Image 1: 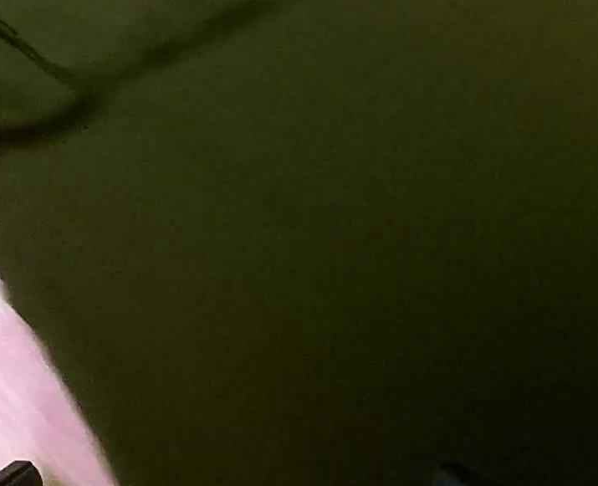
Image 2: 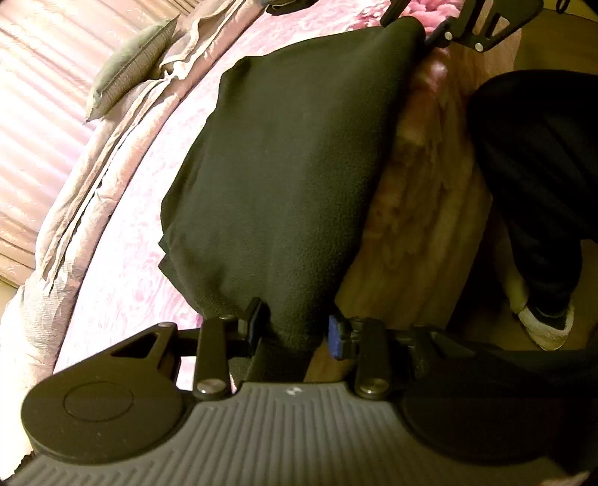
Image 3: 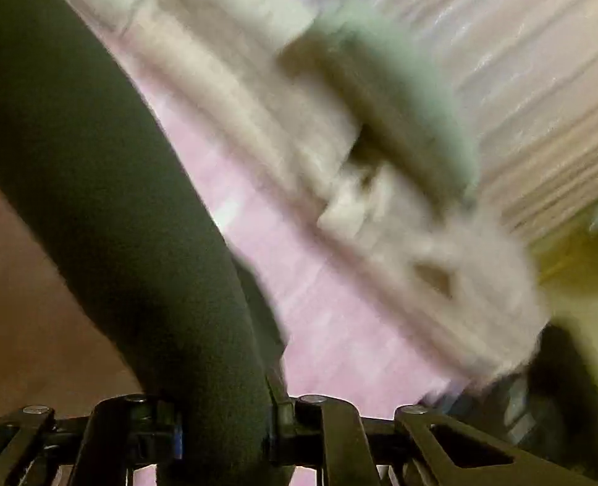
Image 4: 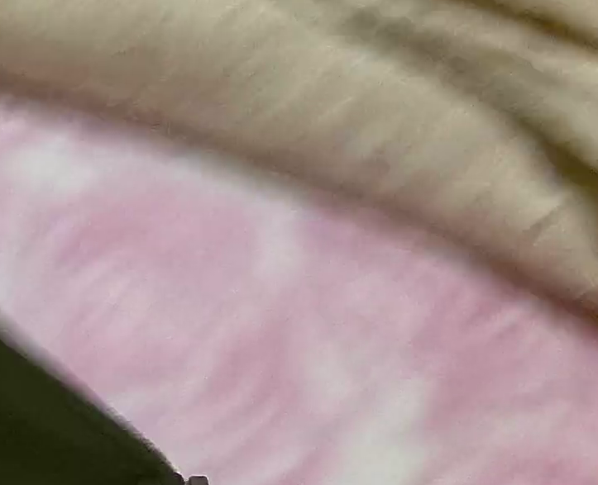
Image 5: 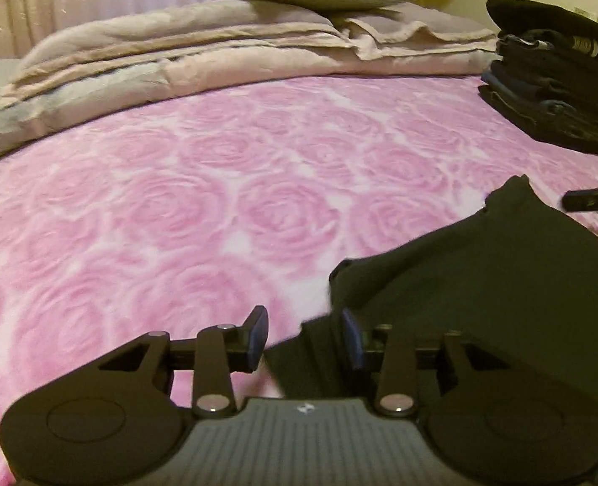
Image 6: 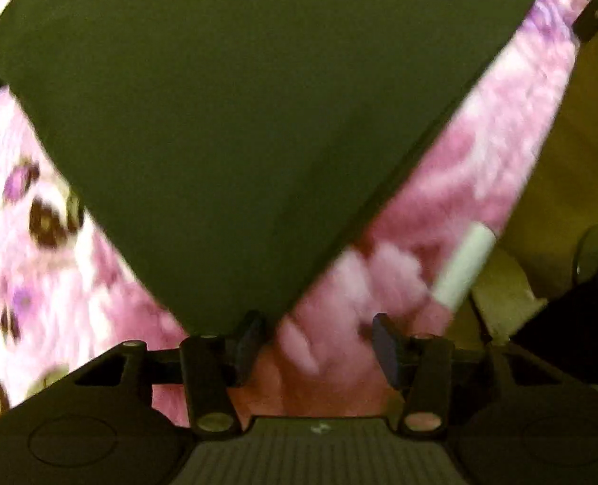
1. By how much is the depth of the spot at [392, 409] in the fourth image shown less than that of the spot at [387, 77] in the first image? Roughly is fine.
58 millimetres
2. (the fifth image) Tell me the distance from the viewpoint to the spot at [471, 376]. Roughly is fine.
63 millimetres
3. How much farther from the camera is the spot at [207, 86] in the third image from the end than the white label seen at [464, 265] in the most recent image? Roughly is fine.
43 millimetres
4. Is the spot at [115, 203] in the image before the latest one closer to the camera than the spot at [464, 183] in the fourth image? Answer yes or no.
no
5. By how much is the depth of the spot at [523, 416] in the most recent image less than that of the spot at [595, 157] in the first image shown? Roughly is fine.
154 millimetres
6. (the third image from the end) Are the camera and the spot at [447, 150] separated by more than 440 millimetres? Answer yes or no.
no
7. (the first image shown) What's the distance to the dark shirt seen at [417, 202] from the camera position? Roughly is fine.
208 millimetres
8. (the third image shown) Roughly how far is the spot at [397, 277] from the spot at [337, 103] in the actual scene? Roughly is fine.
276 millimetres
